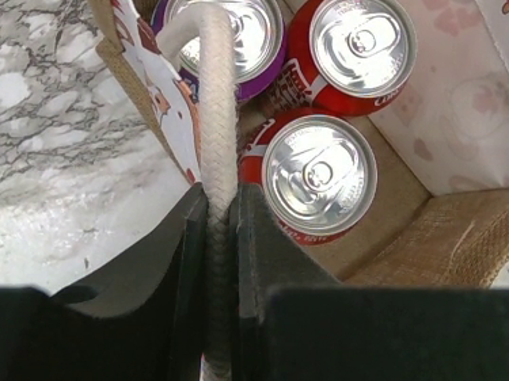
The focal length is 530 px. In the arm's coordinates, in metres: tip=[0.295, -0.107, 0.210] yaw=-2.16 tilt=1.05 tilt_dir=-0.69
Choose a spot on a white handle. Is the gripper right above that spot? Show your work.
White handle: pixel (206, 21)
Where the gripper would land: (181, 207)
Offset right in the picture ≈ -0.006 m, after correcting for the viewing angle (in raw pixels, the point is right of the landing spot)
Offset up in the picture ≈ 0.045 m
Picture right, in the arm's axes = (cos(yaw), sin(yaw)) = (cos(-2.16), sin(-2.16)) = (-0.556, -0.831)
Picture up, in the arm's axes = (-sin(yaw), cos(yaw)) = (0.831, -0.556)
Move = offset right × picture right + offset up × picture up = -0.006 × (-0.556, -0.831) + 0.045 × (0.831, -0.556) = (0.041, -0.020) m
Goal = tip + move = (0.295, -0.107) + (0.041, -0.020) = (0.336, -0.127) m
Distance to move = √(0.041² + (-0.020)²) = 0.046 m
Lined up (within 0.02 m)? 0.046 ≥ 0.02, so no
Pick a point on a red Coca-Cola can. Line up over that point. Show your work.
Red Coca-Cola can: pixel (350, 53)
Where the gripper would land: (181, 207)
Offset right in the picture ≈ 0.070 m
Offset up in the picture ≈ 0.068 m
Picture right, in the arm's axes = (cos(yaw), sin(yaw)) = (cos(-2.16), sin(-2.16)) = (-0.556, -0.831)
Picture up, in the arm's axes = (-sin(yaw), cos(yaw)) = (0.831, -0.556)
Move = offset right × picture right + offset up × picture up = 0.070 × (-0.556, -0.831) + 0.068 × (0.831, -0.556) = (0.018, -0.096) m
Goal = tip + move = (0.295, -0.107) + (0.018, -0.096) = (0.313, -0.203) m
Distance to move = √(0.018² + (-0.096)²) = 0.098 m
Lined up already (within 0.02 m)? 0.098 ≥ 0.02, so no
